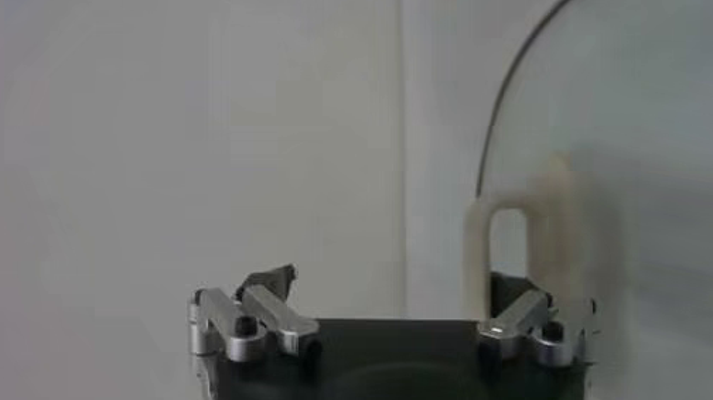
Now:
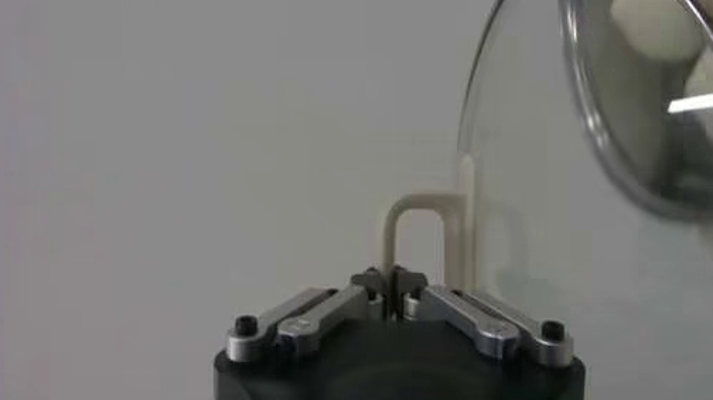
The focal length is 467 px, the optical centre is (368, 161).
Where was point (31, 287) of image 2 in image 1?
out of view
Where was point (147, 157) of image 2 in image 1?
out of view
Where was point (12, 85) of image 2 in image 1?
out of view
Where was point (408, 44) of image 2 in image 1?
out of view
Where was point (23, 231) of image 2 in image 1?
out of view
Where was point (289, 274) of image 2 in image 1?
out of view
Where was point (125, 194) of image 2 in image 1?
out of view
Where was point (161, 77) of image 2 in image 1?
out of view
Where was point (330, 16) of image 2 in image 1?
out of view
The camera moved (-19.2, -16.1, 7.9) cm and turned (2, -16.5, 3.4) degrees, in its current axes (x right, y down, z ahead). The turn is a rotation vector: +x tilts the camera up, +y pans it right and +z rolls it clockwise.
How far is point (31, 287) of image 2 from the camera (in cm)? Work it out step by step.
In image 1: out of view, so can't triangulate
Estimated depth ≈ 55.8 cm
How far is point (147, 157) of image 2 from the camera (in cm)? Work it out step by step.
In image 1: out of view, so can't triangulate
Estimated depth ≈ 54.8 cm
